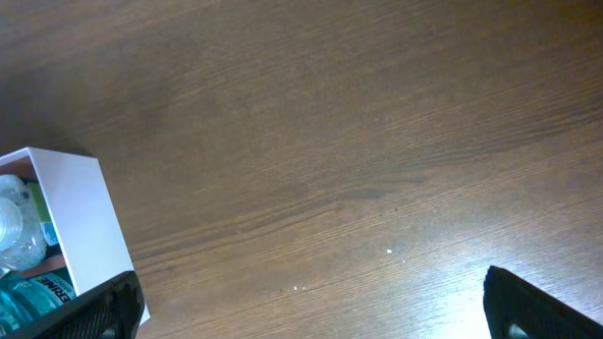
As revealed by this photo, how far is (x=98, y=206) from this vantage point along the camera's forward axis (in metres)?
0.345

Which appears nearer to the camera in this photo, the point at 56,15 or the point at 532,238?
the point at 532,238

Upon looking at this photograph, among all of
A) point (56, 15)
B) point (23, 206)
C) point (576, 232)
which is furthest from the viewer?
point (56, 15)

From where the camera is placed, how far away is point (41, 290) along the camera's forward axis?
26.8 cm

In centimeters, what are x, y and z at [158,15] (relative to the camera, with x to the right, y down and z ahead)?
(-16.9, -18.1, 38.6)

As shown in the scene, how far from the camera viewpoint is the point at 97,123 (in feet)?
1.243

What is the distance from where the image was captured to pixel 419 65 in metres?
0.370

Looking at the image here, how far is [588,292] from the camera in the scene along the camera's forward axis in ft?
1.127

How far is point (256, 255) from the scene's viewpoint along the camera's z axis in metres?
0.360

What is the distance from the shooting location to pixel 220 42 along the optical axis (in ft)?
1.249

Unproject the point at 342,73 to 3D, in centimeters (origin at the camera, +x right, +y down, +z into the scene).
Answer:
(4.7, -10.8, 37.2)

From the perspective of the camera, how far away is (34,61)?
38.8cm

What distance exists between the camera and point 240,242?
0.361 m

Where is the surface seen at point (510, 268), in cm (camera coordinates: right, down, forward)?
(22.2, 10.5, 34.9)

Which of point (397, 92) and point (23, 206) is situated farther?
point (397, 92)

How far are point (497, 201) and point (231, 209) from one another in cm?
28.9

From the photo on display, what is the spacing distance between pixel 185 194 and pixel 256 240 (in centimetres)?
9.4

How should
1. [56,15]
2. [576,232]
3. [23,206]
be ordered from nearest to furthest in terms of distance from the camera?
1. [23,206]
2. [576,232]
3. [56,15]

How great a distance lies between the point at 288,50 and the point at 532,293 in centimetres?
34.9

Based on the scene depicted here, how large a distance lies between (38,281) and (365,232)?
301 mm

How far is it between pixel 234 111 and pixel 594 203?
402 mm

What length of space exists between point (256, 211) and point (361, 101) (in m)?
0.169

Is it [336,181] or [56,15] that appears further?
[56,15]
